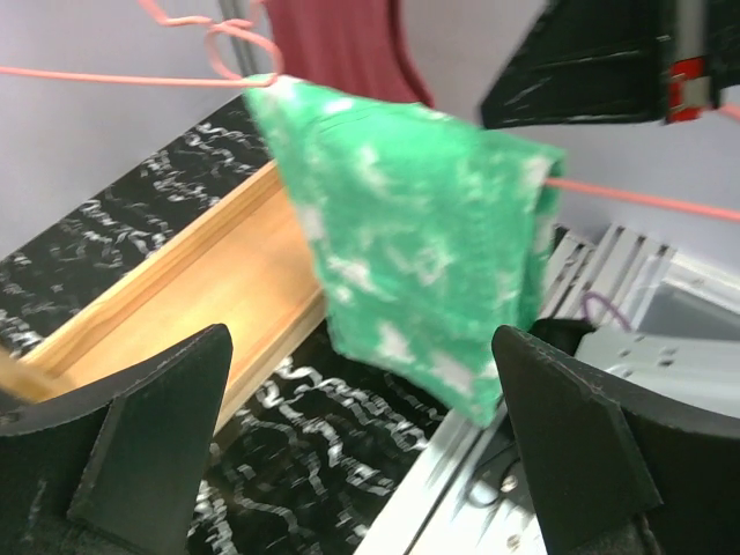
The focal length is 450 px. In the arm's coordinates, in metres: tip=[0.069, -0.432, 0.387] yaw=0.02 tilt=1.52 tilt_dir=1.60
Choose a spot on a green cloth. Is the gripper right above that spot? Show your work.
Green cloth: at (424, 208)
Where the gripper would land: (394, 527)
Error right in the picture ~ 0.030 m
Error up in the picture ~ 0.133 m
Picture right, in the arm's axes = (cos(yaw), sin(yaw)) = (cos(0.02), sin(0.02)) = (1.000, 0.020)
Picture up, in the arm's axes = (-sin(yaw), cos(yaw)) = (-0.020, 1.000)
Move = error right * picture right + error up * picture up = 0.030 * (1.000, 0.020) + 0.133 * (-0.020, 1.000) = (0.027, 0.134) m
Goal = tip + move = (0.069, -0.432) + (0.027, 0.134) = (0.096, -0.298) m
Distance to move = sqrt(0.027**2 + 0.134**2) = 0.137 m
Lined up (within 0.02 m)? 0.137 >= 0.02, so no
